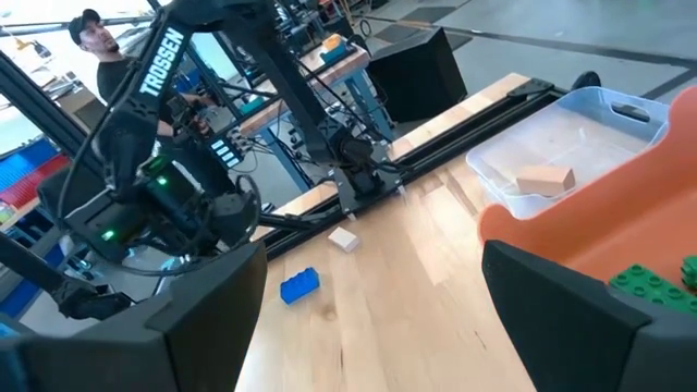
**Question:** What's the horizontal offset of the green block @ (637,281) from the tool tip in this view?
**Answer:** Probably 25.0 centimeters right.

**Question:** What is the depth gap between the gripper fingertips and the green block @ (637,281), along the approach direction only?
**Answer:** The green block @ (637,281): 17.0 centimeters.

